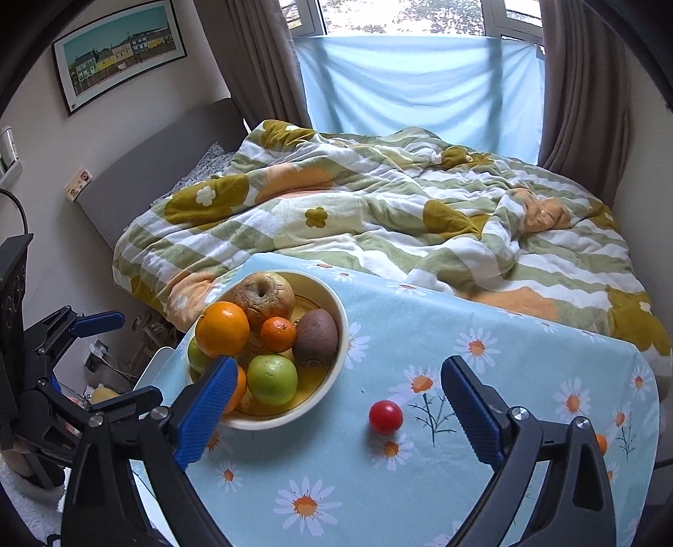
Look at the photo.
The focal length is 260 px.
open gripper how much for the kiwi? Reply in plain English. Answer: My estimate is 42 millimetres.
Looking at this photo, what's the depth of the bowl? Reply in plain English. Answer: Its depth is about 316 millimetres.
